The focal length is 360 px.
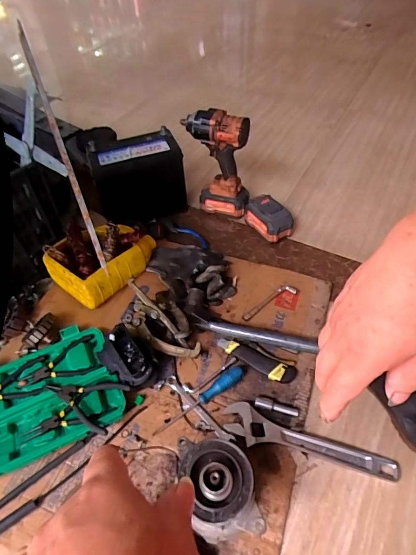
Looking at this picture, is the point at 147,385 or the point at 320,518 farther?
the point at 147,385

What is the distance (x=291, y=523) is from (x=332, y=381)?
0.418 meters

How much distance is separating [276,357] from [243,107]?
1240 millimetres

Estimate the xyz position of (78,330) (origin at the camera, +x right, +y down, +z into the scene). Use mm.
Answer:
(-278, 113, 775)

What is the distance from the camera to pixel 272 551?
1.803 feet

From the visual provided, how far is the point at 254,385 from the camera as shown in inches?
27.98

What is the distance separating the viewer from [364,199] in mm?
1117

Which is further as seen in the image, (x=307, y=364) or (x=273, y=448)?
(x=307, y=364)

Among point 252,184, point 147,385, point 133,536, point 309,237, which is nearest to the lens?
point 133,536

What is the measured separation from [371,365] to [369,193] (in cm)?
101.1

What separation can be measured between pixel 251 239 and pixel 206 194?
18.4 cm

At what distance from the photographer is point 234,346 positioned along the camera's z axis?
2.469ft

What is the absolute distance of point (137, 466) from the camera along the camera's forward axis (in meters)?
0.628

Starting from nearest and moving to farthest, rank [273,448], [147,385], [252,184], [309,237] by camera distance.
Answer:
[273,448], [147,385], [309,237], [252,184]

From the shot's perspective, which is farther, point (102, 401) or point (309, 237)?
point (309, 237)

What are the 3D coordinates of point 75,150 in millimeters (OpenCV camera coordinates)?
(-438, -422, 1181)

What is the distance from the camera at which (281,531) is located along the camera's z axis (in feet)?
1.857

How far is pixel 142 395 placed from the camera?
0.704 metres

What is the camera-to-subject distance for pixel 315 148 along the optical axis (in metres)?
1.300

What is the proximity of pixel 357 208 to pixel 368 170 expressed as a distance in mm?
219

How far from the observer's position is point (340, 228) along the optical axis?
3.349 feet

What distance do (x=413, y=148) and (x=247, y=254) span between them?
2.745ft

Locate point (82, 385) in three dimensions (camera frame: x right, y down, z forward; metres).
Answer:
(-0.240, 0.206, 0.695)
